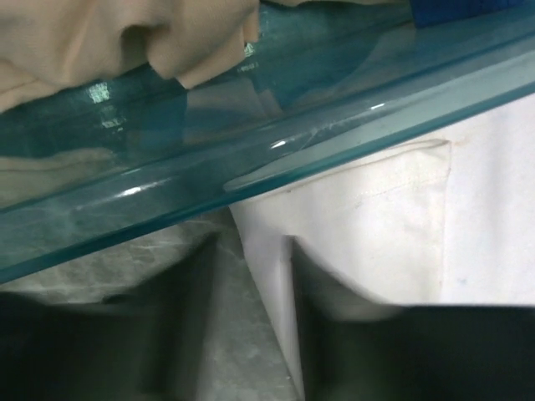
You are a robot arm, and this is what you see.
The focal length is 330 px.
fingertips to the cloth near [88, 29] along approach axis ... 11 mm
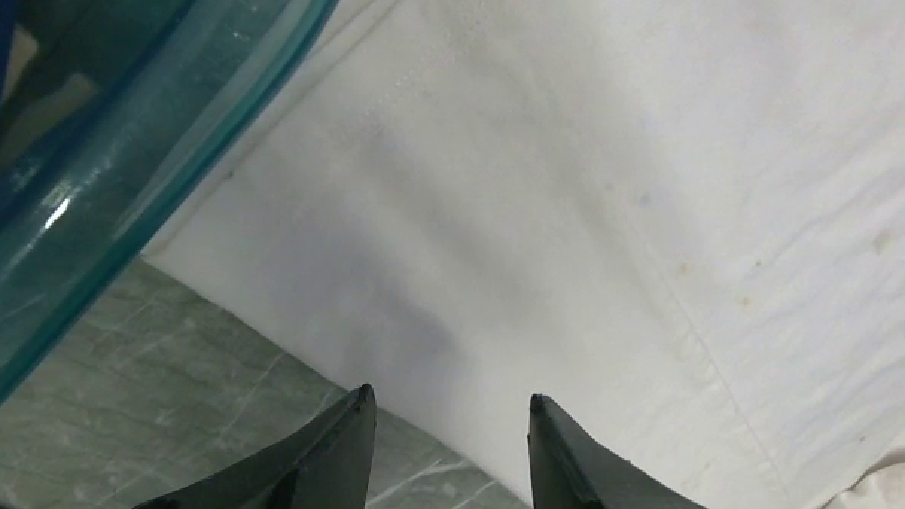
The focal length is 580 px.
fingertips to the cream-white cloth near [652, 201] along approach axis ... 100 mm
